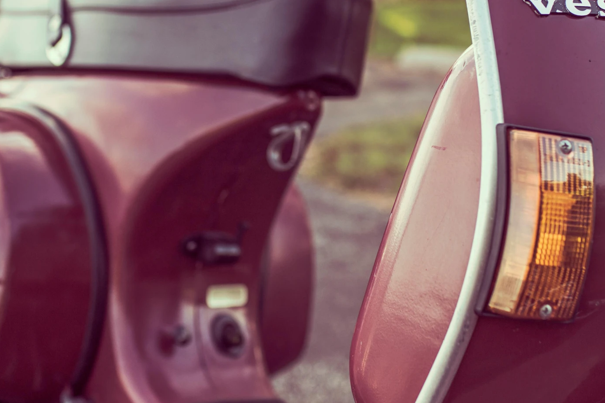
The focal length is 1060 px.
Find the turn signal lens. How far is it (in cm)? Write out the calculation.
Pixel: (545, 227)
Edges: (535, 318), (555, 135)
Size in the image = √((555 - 535)² + (318 - 135)²) = 184 px
Real size ≈ 13.8 cm
Depth = focal length · real size / size in the image = 1060 · 13.8 / 184 = 79.5 cm
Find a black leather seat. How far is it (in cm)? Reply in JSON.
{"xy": [189, 24], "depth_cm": 124.4}
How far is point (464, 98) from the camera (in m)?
0.868
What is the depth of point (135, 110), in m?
1.266
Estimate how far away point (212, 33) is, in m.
1.229
